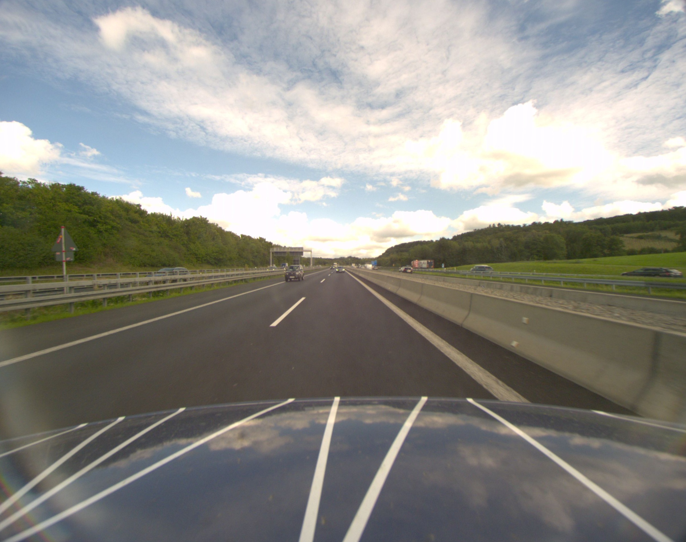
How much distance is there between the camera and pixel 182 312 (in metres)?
9.70

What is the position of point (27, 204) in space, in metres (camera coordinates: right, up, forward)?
(-35.30, 7.43, 27.87)

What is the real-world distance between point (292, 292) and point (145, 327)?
9.11 meters

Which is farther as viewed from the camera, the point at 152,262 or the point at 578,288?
the point at 152,262

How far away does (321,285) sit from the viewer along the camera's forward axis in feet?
69.1

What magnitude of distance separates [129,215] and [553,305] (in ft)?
195

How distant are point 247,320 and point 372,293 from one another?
7.83m

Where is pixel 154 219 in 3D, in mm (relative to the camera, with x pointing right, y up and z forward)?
(-36945, 10035, 49453)

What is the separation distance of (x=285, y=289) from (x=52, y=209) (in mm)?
33768

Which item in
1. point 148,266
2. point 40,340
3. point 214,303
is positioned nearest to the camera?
point 40,340

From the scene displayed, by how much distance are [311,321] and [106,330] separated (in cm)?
571

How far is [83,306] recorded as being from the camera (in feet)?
34.8

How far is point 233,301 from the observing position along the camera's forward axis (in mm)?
12434

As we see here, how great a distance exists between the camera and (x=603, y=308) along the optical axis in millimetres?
5589

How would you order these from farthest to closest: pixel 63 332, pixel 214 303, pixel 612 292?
pixel 612 292
pixel 214 303
pixel 63 332

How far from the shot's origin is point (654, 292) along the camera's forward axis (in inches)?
706

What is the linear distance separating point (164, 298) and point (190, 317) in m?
6.50

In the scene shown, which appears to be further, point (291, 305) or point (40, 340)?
point (291, 305)

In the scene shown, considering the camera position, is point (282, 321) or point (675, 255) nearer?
point (282, 321)

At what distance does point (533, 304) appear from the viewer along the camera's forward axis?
262 inches

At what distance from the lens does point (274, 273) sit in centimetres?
3708

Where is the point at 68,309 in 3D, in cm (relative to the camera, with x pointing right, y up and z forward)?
(-1168, -165, 1069)

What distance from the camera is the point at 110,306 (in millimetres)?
11335
